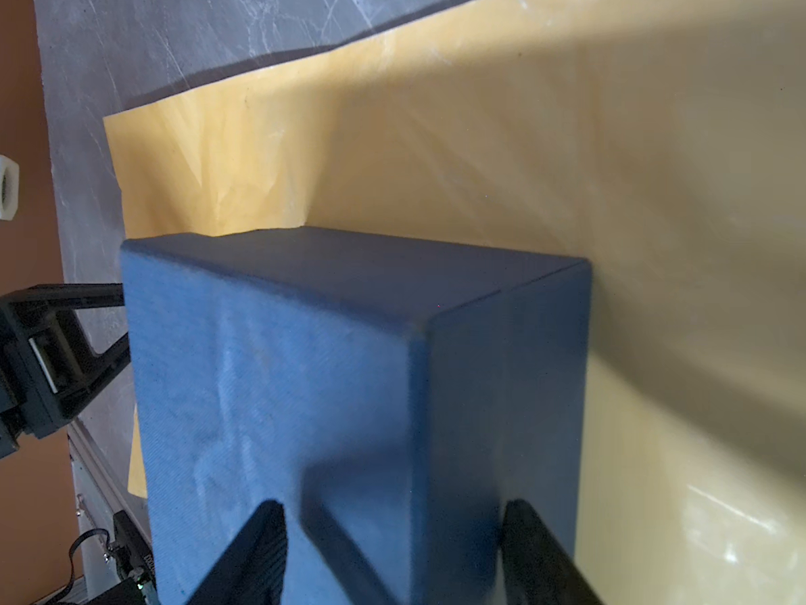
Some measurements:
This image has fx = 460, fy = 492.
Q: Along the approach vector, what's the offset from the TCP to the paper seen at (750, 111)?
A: 0.036m
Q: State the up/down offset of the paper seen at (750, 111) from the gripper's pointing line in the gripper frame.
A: 0.071m up
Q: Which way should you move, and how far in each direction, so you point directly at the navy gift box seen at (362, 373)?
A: 0.004m to the left and 0.038m up
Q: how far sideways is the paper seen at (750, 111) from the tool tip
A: 0.077m to the right
